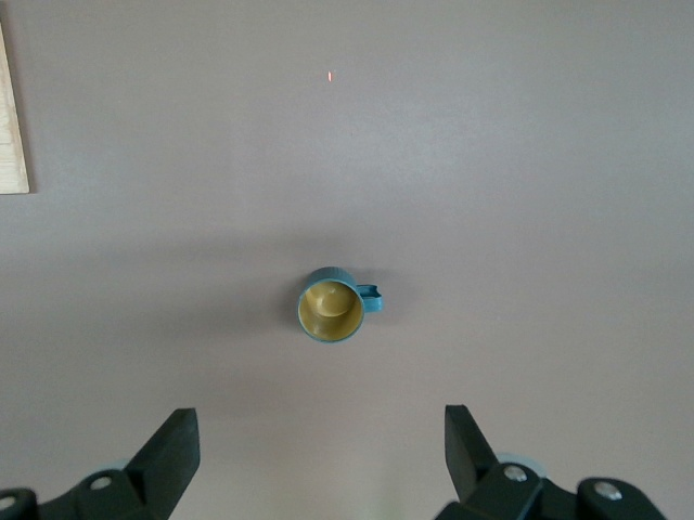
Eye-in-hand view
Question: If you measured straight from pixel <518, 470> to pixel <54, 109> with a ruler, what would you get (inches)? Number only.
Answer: 26.5

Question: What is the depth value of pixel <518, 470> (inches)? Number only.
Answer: 4.1

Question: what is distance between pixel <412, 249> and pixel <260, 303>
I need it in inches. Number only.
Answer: 9.1

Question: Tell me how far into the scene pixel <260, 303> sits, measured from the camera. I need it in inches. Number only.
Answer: 23.8

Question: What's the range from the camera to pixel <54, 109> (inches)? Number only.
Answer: 21.7

